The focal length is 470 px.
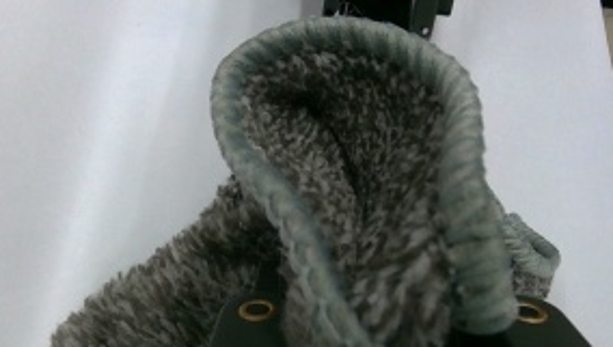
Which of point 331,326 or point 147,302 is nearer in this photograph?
point 331,326

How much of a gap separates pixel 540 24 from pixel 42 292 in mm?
244

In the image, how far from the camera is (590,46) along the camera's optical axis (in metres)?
0.219

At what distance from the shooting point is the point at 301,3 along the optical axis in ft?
0.749

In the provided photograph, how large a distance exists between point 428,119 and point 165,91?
151 mm

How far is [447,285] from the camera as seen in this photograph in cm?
6.9

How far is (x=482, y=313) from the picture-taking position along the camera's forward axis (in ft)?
0.226

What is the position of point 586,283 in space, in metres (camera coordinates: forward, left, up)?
(0.174, -0.108, -0.042)

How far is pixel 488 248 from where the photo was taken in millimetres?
69

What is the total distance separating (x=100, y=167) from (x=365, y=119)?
13.8cm

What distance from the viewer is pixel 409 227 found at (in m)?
0.074

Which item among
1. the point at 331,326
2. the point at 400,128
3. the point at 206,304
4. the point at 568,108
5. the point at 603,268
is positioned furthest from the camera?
the point at 568,108

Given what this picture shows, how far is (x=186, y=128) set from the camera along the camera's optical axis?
0.660 feet

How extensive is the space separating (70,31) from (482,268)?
21.8 centimetres

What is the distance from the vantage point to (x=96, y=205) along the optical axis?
18.7 cm

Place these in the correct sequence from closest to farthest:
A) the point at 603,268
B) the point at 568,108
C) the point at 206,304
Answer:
the point at 206,304
the point at 603,268
the point at 568,108

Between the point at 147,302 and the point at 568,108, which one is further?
the point at 568,108

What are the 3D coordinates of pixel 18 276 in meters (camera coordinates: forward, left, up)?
(0.176, 0.108, -0.039)

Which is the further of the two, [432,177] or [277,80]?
[277,80]

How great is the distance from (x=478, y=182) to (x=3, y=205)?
0.612 feet

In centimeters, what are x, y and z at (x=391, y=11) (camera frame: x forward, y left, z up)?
(17.4, -3.1, 5.9)

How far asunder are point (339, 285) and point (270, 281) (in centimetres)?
3.0

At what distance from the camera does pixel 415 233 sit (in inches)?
2.86
